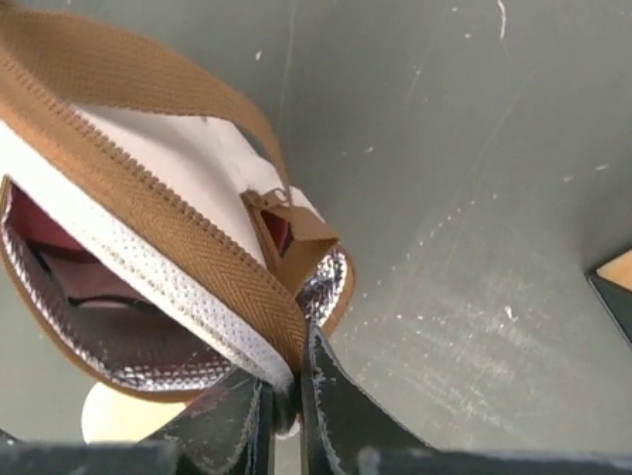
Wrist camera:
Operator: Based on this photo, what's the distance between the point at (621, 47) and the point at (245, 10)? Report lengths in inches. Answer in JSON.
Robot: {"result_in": 11}
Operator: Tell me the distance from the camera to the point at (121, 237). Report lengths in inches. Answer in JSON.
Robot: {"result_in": 3}
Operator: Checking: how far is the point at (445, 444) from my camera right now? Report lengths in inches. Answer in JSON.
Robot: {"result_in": 17}
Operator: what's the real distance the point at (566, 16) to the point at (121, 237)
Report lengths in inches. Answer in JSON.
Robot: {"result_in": 16}
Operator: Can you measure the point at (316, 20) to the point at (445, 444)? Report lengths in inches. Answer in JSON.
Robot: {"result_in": 13}
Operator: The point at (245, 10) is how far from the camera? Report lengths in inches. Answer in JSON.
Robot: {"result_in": 17}
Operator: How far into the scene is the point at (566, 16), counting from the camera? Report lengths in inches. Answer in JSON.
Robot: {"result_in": 16}
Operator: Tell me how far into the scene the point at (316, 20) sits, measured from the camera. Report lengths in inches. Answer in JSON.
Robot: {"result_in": 17}
